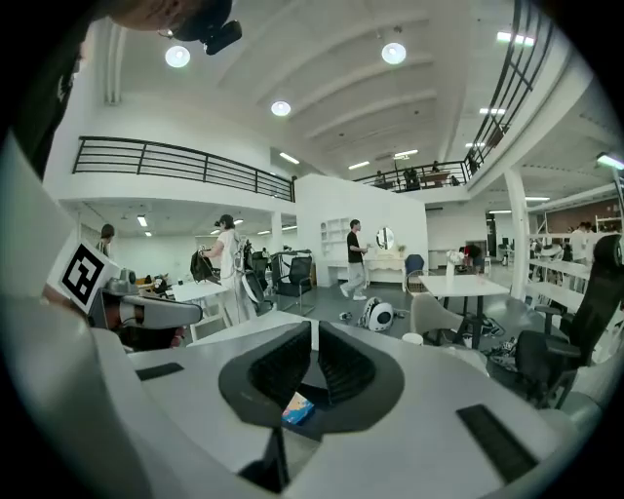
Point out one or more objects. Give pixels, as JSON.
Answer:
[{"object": "black-railed mezzanine", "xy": [184, 167]}, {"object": "high white ceiling", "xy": [331, 77]}]

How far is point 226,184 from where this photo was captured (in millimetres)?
3362

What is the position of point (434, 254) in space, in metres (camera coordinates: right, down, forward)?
(4.441, 0.141, 4.584)

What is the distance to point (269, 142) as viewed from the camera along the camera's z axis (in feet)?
14.801

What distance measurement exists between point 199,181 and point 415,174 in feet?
21.742

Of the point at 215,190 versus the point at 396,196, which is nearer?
the point at 215,190

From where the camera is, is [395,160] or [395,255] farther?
[395,160]

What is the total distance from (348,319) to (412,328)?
64.17 inches

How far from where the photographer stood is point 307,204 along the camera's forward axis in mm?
4840

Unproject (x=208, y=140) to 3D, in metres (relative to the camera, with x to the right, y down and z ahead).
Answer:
(-2.856, -2.950, 2.841)

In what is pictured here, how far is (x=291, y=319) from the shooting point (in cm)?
86.8

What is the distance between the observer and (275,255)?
3867 mm

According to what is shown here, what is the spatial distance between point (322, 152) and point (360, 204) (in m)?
4.998

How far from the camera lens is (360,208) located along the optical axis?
12.757ft

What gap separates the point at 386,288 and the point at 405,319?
154.3 cm

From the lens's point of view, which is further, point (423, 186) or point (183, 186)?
point (423, 186)

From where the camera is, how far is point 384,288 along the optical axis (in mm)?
3434

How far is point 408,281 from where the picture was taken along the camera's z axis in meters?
3.127
